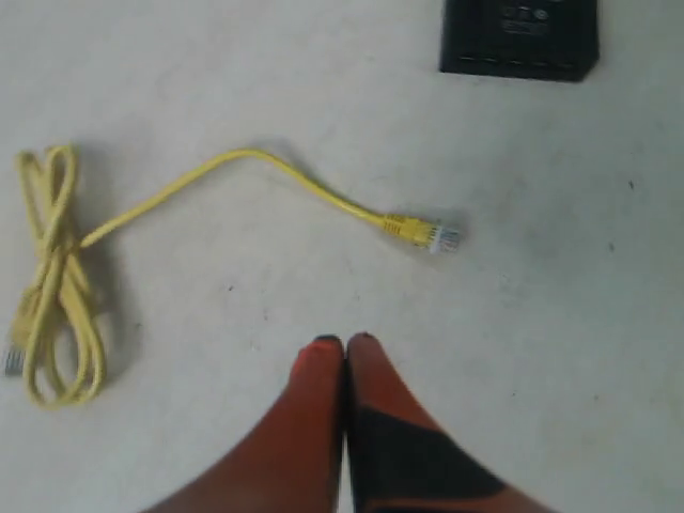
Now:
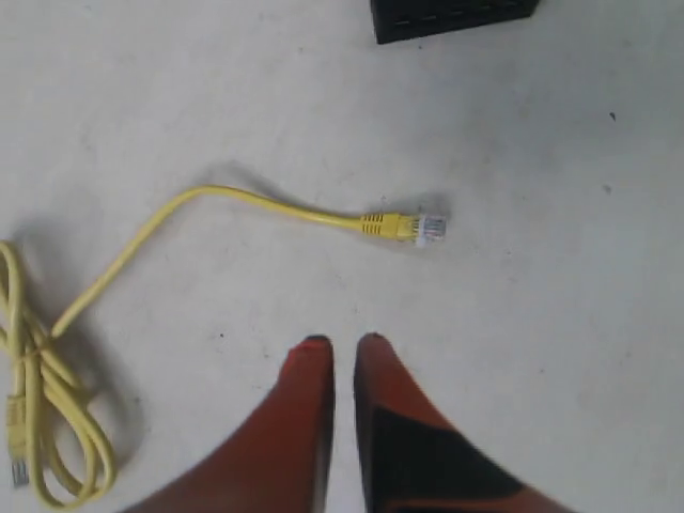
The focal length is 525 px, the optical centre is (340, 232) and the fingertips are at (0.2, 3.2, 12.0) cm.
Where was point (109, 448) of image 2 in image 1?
[103, 362]
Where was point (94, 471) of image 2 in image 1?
[83, 380]
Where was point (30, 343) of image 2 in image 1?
[61, 244]
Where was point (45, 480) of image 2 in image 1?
[36, 374]
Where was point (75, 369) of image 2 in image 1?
[92, 282]
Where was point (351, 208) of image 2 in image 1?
[378, 205]
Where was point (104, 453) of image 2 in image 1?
[97, 366]
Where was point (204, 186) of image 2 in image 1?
[252, 149]
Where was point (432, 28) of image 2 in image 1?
[491, 69]
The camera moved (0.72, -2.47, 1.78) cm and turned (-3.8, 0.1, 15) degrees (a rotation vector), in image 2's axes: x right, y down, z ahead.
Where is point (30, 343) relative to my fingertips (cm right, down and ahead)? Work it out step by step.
In image 1: (61, 244)
Lens distortion: small
Corrected for the turn = (61, 244) rotated by (3.8, -0.1, -15) degrees = (69, 281)
Parallax in y = 281 - 343 = -62 px
Pixels from centre = 281 - 232 = 49 px
Depth = (focal length × move down - pixels from centre × move ahead) / parallax = (525 × (-2.47) - 49 × 1.78) / (-62) = (-1296.75 - 87.22) / (-62) = -1383.97 / (-62) = 22.3 cm
Right of the camera = (x - centre x) × depth / focal length = (30 - 340) × 22.3 / 525 = -13.2 cm
Down from the camera = (y - centre y) × depth / focal length = (343 - 232) × 22.3 / 525 = 4.7 cm
From the fingertips = (right, down, depth) - fingertips = (-13.2, 4.7, 22.3) - (0.2, 3.2, 12.0) = (-13.4, 1.5, 10.3) cm
Between the fingers? no
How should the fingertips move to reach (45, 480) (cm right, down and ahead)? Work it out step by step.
In image 1: (36, 374)
Lens distortion: small
Corrected for the turn = (36, 374) rotated by (3.8, -0.1, -15) degrees = (83, 410)
Parallax in y = 410 - 480 = -70 px
Pixels from centre = 410 - 232 = 178 px
Depth = (focal length × move down - pixels from centre × move ahead) / parallax = (525 × (-2.47) - 178 × 1.78) / (-70) = (-1296.75 - 316.84) / (-70) = -1613.59 / (-70) = 23.1 cm
Right of the camera ≈ -12.8 cm
Down from the camera ≈ 10.8 cm
From the fingertips = (right, down, depth) - fingertips = (-12.8, 10.8, 23.1) - (0.2, 3.2, 12.0) = (-13.0, 7.6, 11.1) cm
Between the fingers? no
